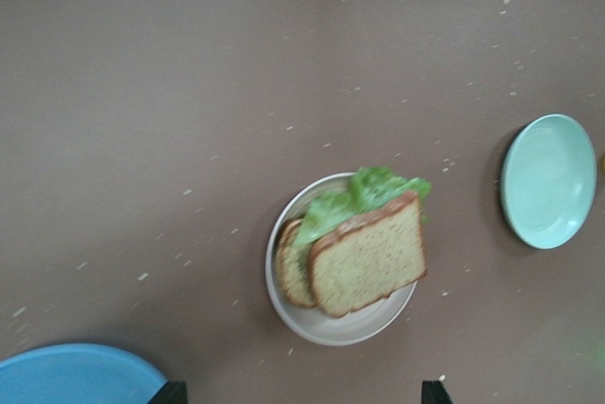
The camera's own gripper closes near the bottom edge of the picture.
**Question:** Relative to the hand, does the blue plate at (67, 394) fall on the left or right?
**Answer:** My answer: left.

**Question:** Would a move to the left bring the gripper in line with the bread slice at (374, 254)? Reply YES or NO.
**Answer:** NO

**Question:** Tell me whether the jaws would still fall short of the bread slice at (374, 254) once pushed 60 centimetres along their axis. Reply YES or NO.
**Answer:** NO

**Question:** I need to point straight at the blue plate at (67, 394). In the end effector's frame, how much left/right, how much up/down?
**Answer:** The gripper should go 0.235 metres to the left and 0.099 metres down.

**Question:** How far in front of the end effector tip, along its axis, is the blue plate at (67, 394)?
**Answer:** Roughly 0.192 metres.

